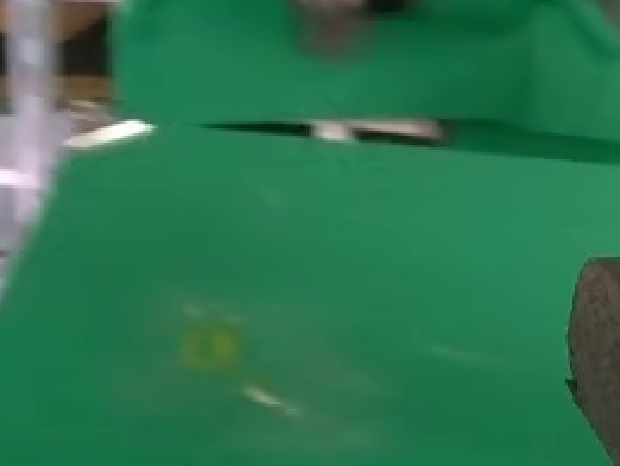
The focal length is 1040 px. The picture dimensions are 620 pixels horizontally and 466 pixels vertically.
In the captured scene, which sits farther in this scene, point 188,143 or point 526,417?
point 188,143

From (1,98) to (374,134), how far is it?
2.629 feet

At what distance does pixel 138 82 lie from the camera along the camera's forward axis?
4.570 ft

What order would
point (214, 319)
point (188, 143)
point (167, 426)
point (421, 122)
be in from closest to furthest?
1. point (167, 426)
2. point (214, 319)
3. point (188, 143)
4. point (421, 122)

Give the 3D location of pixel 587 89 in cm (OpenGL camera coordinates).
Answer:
(35.3, 18.7, -139.8)

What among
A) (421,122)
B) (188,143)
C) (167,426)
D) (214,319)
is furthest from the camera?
(421,122)

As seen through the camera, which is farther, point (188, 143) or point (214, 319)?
point (188, 143)

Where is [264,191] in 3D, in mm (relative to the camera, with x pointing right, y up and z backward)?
(-40, 34, -850)

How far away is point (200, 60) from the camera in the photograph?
1.385 m

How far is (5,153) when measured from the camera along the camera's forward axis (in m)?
1.754

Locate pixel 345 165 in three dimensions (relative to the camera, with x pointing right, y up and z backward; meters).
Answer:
(0.027, 0.058, -0.893)

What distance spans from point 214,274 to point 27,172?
0.217 meters

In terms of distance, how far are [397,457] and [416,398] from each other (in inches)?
2.16

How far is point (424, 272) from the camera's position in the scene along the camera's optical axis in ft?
2.545

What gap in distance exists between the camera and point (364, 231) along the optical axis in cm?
81.1

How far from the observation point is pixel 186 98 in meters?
1.408

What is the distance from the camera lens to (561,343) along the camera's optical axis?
0.726 metres

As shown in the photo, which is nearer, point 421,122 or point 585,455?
point 585,455

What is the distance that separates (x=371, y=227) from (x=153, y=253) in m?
0.173

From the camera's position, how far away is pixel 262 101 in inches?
55.90

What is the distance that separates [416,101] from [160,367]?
843mm

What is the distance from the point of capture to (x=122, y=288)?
73.1 centimetres

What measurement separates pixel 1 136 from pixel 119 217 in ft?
3.597
